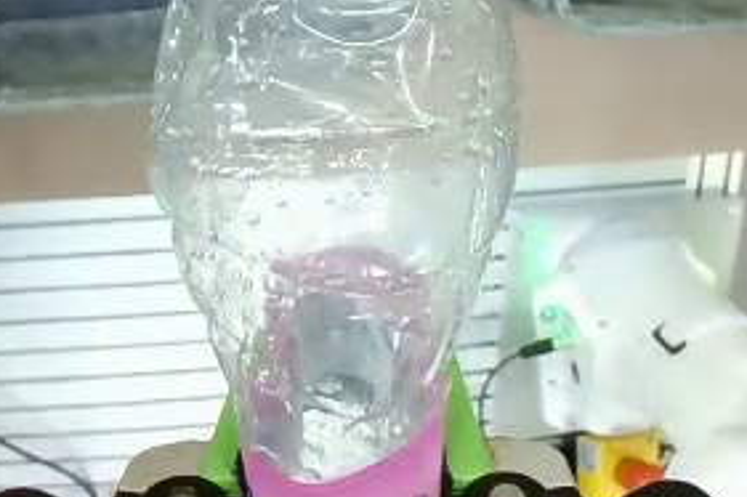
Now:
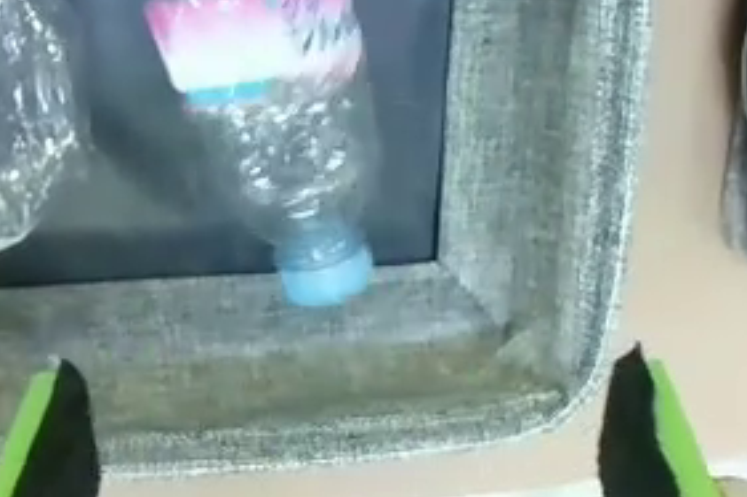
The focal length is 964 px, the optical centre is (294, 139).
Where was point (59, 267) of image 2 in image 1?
[75, 3]
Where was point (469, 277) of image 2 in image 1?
hidden
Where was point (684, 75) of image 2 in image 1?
out of view
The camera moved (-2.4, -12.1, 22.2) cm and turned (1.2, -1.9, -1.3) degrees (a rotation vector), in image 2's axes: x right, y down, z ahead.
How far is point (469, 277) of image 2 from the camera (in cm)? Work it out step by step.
Same point in image 1: hidden, so can't triangulate
Depth ≈ 35.9 cm
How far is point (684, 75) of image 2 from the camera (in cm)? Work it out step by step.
Same point in image 1: out of view, so can't triangulate
Depth ≈ 35.6 cm
